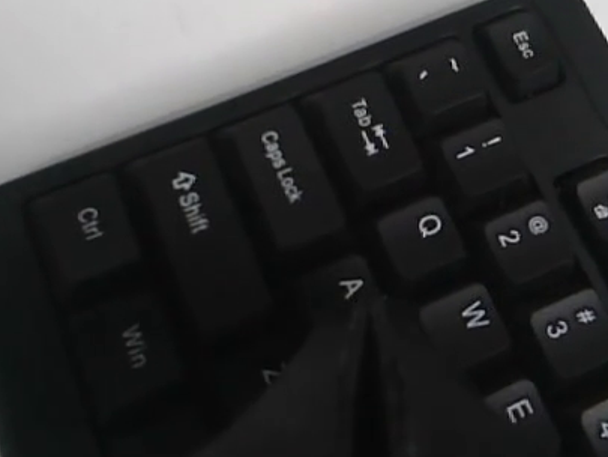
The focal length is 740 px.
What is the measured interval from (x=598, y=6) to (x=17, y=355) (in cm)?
15.5

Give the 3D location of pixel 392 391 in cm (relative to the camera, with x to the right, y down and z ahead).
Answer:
(1.0, 1.9, 8.6)

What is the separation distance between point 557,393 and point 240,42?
0.105 m

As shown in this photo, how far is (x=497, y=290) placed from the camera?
0.142m

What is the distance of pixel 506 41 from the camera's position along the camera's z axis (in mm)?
154

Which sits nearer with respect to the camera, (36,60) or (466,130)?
(466,130)

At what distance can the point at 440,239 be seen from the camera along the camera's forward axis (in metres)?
0.143

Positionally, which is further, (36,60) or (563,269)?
(36,60)

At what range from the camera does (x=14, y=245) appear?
0.486 ft

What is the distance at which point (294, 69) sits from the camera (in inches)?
6.89

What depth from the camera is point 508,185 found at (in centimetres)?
14.6

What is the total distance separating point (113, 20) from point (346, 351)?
11.4cm

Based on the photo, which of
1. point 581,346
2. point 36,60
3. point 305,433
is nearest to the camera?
point 305,433

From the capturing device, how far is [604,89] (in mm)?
154

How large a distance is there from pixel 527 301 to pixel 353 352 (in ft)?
0.191

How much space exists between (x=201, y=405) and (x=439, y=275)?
1.96 inches

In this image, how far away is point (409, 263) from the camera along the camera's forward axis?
0.142 m

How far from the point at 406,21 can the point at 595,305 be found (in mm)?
83

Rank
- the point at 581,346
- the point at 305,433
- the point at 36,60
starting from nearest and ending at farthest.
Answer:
the point at 305,433
the point at 581,346
the point at 36,60

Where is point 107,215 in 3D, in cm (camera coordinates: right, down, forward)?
(-3.8, -0.3, 14.6)

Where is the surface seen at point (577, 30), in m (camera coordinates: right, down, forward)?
(0.060, -0.043, 0.158)

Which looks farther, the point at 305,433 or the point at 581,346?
the point at 581,346

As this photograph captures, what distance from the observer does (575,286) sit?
142mm
